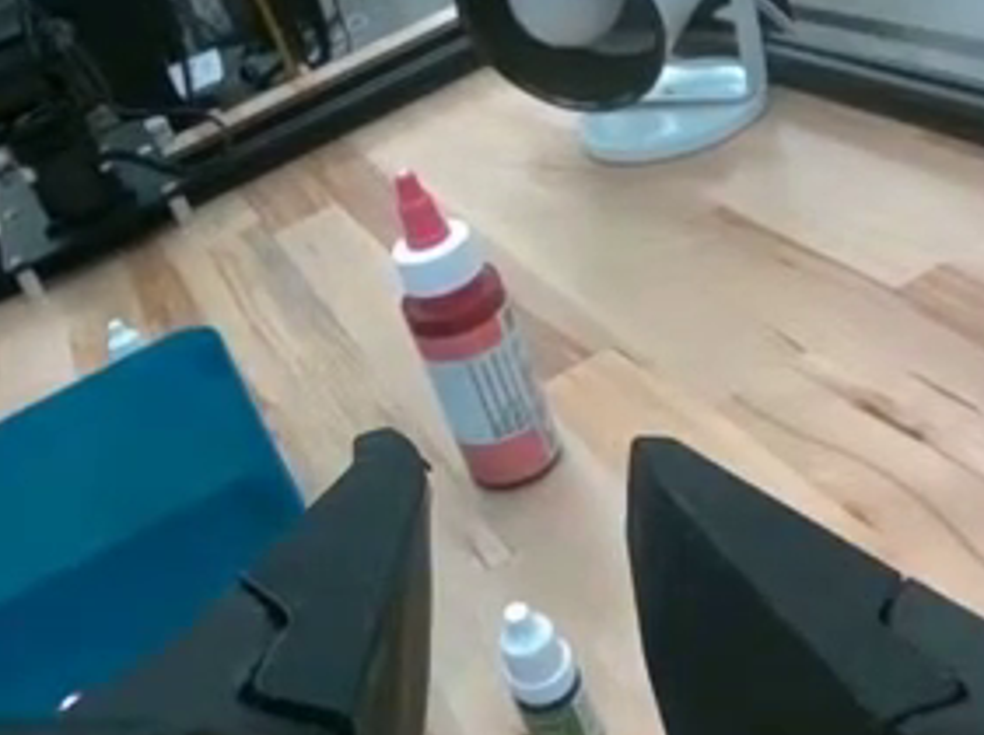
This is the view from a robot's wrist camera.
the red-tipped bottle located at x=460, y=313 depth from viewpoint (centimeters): 36.9
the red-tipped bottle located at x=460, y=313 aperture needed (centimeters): 3.3
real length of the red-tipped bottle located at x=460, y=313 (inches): 4.7
